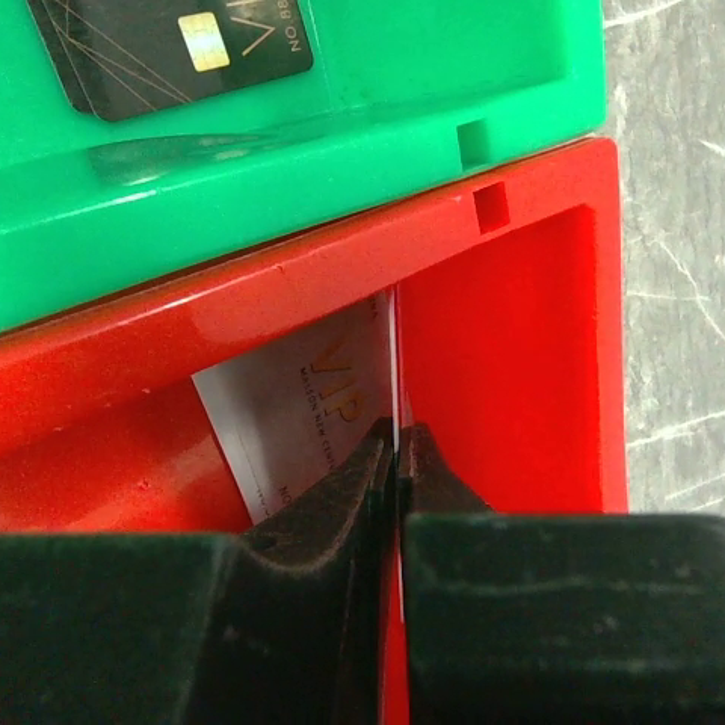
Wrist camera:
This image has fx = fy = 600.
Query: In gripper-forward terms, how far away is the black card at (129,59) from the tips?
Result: 1.7 inches.
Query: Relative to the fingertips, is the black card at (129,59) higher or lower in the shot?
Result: Higher.
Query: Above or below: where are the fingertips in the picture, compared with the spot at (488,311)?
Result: Below.
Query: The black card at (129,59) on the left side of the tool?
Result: Yes.
